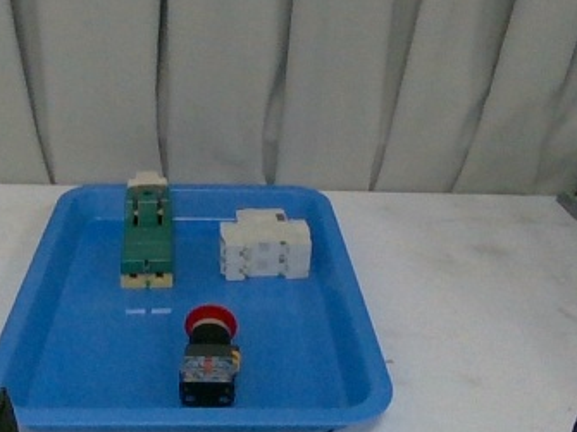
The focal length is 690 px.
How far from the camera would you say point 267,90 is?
67.9 cm

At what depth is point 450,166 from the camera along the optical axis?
2.447 ft

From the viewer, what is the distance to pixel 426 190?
762 mm

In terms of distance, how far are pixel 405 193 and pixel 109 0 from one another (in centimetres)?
36.8

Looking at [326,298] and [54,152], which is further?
[54,152]

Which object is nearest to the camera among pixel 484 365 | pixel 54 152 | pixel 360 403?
pixel 360 403

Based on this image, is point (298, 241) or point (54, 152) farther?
point (54, 152)

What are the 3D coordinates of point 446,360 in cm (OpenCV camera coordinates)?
(11.8, 10.9, 52.3)

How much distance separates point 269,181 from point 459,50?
22.7cm

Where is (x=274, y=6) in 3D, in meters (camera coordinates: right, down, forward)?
(-0.014, -0.189, 0.632)

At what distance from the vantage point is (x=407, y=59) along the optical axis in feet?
2.22

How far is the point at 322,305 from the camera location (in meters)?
0.57

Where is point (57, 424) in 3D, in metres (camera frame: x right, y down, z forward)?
(-0.138, 0.125, 0.394)

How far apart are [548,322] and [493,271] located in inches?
3.13

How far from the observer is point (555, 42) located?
673 millimetres

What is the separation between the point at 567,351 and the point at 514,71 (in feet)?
0.92

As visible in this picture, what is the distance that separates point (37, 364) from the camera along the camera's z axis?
18.62 inches

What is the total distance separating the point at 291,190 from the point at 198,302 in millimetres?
179

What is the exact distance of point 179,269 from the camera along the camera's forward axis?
0.60 m

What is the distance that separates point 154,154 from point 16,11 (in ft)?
0.62

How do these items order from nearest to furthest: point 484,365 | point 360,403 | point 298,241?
point 360,403 → point 484,365 → point 298,241

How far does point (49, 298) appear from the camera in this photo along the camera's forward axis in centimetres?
52.6

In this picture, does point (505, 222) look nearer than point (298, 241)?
No
